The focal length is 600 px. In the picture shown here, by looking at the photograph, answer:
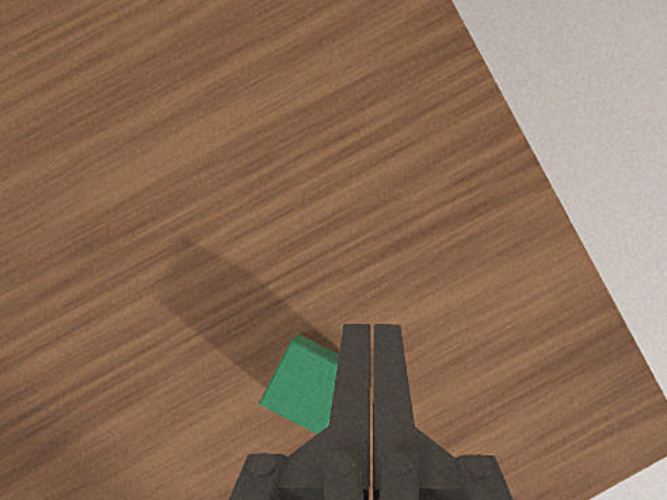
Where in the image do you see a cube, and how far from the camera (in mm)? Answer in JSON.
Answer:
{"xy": [302, 384], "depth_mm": 353}

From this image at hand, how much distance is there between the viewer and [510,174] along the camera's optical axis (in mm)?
398

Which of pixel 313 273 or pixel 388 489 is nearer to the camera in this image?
pixel 388 489

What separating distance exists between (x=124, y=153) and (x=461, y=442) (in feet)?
0.963

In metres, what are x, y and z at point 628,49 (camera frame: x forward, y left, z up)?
(1.221, -0.607, 0.413)

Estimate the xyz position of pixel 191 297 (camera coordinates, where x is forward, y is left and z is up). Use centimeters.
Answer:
(40.1, 9.3, -3.1)

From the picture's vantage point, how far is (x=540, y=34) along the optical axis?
48.37 inches

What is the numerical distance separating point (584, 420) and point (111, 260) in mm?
331

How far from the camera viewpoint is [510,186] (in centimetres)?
39.7

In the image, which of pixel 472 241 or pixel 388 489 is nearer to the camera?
pixel 388 489

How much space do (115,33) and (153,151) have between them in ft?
0.268

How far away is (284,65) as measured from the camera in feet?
1.333

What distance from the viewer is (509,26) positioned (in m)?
1.232

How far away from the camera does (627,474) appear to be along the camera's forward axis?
1.263 feet

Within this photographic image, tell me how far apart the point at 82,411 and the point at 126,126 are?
0.621 feet

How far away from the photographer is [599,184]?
1.209m

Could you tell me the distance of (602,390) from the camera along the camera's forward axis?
38.8 cm
